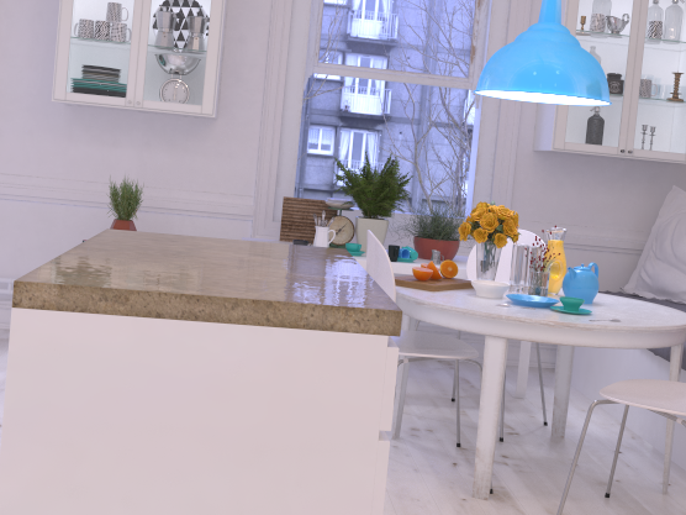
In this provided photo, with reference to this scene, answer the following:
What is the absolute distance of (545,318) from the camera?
3.62 metres

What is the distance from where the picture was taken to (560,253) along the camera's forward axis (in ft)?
14.1

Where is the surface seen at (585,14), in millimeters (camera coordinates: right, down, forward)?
(1299, -1302, 5765)

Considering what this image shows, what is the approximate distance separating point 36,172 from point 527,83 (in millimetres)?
3004

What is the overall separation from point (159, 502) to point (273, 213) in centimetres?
432

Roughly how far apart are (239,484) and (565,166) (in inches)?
184

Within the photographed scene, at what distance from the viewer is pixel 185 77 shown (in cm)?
563

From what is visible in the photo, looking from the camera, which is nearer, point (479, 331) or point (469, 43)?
point (479, 331)

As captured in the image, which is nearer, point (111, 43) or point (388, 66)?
point (111, 43)

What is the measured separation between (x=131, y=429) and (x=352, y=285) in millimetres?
543

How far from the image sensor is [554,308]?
150 inches

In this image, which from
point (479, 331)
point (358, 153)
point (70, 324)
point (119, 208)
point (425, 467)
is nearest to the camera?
point (70, 324)

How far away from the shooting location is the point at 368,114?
9447 millimetres

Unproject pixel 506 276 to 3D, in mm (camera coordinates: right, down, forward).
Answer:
(749, 84, 4990)

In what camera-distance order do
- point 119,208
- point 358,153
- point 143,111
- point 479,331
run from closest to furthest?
point 479,331, point 119,208, point 143,111, point 358,153

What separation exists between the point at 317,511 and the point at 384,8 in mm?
4687

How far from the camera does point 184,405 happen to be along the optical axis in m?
1.89

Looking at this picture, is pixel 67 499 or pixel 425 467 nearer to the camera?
pixel 67 499

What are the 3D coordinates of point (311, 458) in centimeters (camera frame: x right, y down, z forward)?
(-5, 35, 191)

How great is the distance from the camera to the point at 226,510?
1.91 metres

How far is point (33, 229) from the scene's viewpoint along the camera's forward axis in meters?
6.03

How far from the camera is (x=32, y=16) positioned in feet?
19.4

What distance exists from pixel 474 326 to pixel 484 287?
1.25ft
